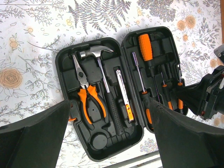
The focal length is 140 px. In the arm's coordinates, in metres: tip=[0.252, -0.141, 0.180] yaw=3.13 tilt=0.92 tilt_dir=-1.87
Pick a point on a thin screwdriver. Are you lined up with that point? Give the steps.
Thin screwdriver: pixel (141, 80)
Spot straight below the gripper: (86, 94)
Offset right in the picture ≈ 0.131 m
Offset up in the picture ≈ 0.029 m
Picture right, in the arm's axes = (cos(yaw), sin(yaw)) = (cos(3.13), sin(3.13)) = (-1.000, 0.012)
Picture up, in the arm's axes = (-sin(yaw), cos(yaw)) = (-0.012, -1.000)
Move = offset right × picture right + offset up × picture up = 0.131 × (-1.000, 0.012) + 0.029 × (-0.012, -1.000) = (-0.131, -0.027) m
Target = tip + move = (0.252, -0.141) + (-0.131, -0.027) = (0.121, -0.168) m
Length of the move = √((-0.131)² + (-0.027)²) = 0.134 m
Lined up (within 0.02 m)? 0.134 ≥ 0.02, so no
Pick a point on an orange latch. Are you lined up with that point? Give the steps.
Orange latch: pixel (72, 119)
Spot straight below the gripper: (86, 94)
Offset right in the picture ≈ -0.029 m
Offset up in the picture ≈ -0.050 m
Picture right, in the arm's axes = (cos(yaw), sin(yaw)) = (cos(3.13), sin(3.13)) = (-1.000, 0.012)
Picture up, in the arm's axes = (-sin(yaw), cos(yaw)) = (-0.012, -1.000)
Move = offset right × picture right + offset up × picture up = -0.029 × (-1.000, 0.012) + (-0.050) × (-0.012, -1.000) = (0.030, 0.050) m
Target = tip + move = (0.252, -0.141) + (0.030, 0.050) = (0.282, -0.091) m
Length of the move = √(0.030² + 0.050²) = 0.058 m
Lined up (within 0.02 m)? 0.058 ≥ 0.02, so no
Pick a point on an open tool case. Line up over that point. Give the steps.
Open tool case: pixel (95, 154)
Spot straight below the gripper: (86, 94)
Offset right in the picture ≈ 0.020 m
Offset up in the picture ≈ -0.135 m
Picture right, in the arm's axes = (cos(yaw), sin(yaw)) = (cos(3.13), sin(3.13)) = (-1.000, 0.012)
Picture up, in the arm's axes = (-sin(yaw), cos(yaw)) = (-0.012, -1.000)
Move = offset right × picture right + offset up × picture up = 0.020 × (-1.000, 0.012) + (-0.135) × (-0.012, -1.000) = (-0.018, 0.135) m
Target = tip + move = (0.252, -0.141) + (-0.018, 0.135) = (0.234, -0.006) m
Length of the move = √((-0.018)² + 0.135²) = 0.136 m
Already lined up (within 0.02 m)? 0.136 ≥ 0.02, so no
